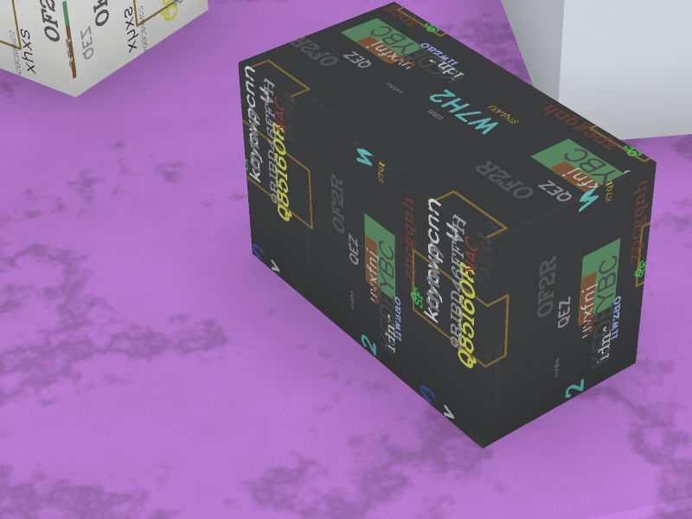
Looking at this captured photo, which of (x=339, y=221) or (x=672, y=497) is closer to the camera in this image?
(x=672, y=497)

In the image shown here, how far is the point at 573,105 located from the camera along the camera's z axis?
0.63 metres

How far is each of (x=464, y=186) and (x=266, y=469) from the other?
10.4cm

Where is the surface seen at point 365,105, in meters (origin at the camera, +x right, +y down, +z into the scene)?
(0.006, -0.047, 0.518)

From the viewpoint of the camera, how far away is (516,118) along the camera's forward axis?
0.51 meters

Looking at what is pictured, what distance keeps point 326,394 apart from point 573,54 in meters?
0.17

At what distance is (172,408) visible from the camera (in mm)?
528

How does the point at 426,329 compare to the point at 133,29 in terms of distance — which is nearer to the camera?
the point at 426,329

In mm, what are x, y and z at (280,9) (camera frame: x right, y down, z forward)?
(-28, -109, 730)

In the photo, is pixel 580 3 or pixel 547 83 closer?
pixel 580 3

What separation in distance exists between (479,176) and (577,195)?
0.095 ft

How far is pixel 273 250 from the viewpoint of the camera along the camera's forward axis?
57.4cm

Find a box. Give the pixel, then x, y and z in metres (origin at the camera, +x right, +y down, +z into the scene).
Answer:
(447,216), at (0.029, -0.012, 0.474)

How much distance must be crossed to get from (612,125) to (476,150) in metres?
0.15

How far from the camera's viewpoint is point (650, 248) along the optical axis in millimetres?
587

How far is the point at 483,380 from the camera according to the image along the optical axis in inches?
19.40

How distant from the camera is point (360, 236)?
0.52 metres

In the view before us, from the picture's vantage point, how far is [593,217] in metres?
0.49
